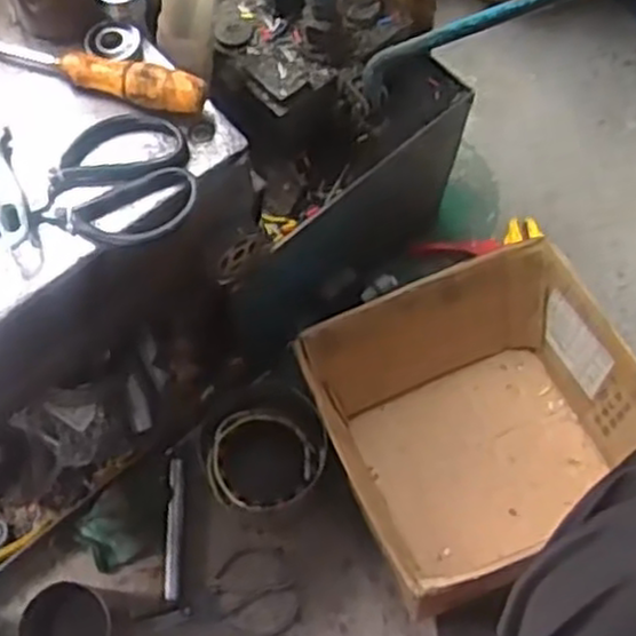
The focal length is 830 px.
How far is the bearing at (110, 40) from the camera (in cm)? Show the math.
Opposite edges: (84, 39), (142, 52)
Physical size ≈ 4.4 cm
Apparent size = √((142 - 84)² + (52 - 39)²) = 59 px
Depth = focal length × physical size / apparent size = 830 × 4.4 / 59 = 61.9 cm
